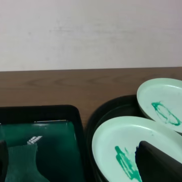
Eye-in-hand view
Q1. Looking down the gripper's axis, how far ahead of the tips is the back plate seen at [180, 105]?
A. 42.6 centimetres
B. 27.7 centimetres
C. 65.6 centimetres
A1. B

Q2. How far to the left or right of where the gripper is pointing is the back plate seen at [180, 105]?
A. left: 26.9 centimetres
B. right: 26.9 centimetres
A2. B

